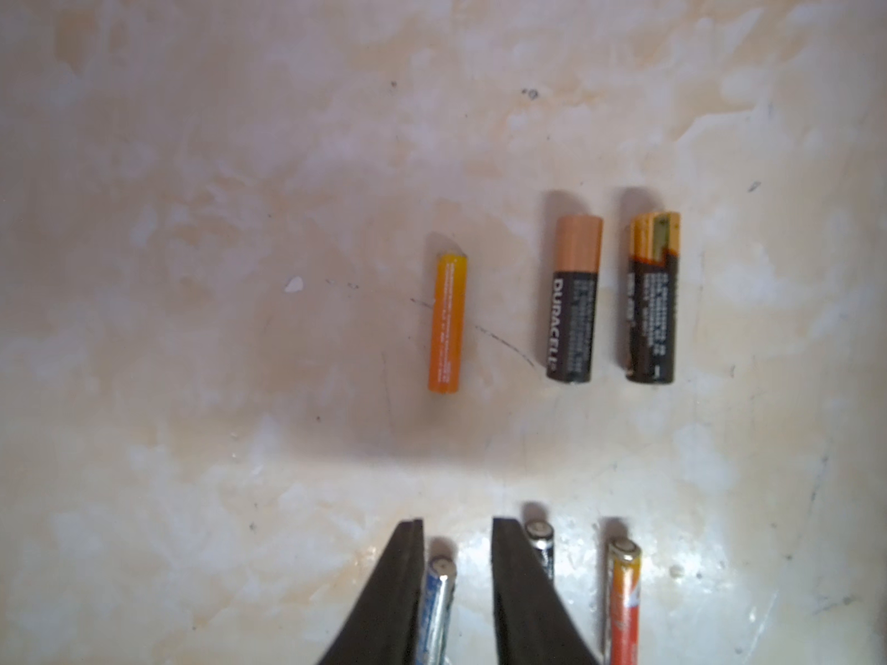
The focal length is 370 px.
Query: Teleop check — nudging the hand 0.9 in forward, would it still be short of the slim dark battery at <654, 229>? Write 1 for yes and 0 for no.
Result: 1
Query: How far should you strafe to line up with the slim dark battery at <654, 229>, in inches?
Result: 2.4 to the right
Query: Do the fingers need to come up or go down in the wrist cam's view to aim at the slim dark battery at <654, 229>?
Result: up
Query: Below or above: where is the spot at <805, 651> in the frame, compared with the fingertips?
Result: below
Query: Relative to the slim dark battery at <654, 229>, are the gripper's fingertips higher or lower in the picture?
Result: lower
